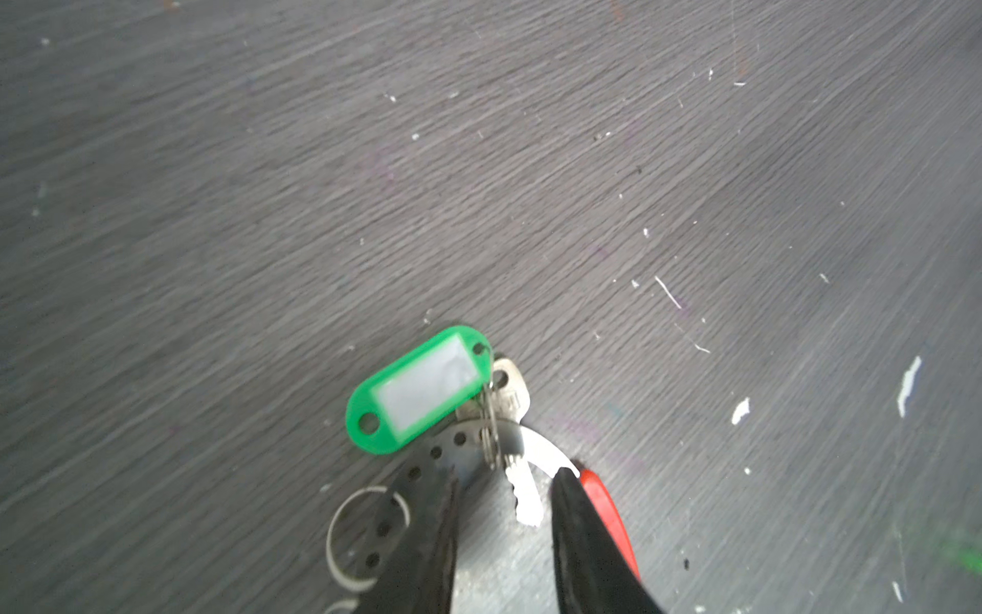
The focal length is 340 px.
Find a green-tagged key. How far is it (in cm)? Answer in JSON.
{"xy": [400, 401], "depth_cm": 10.7}
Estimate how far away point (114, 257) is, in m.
0.094
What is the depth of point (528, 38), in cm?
13.9
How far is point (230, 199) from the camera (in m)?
0.103
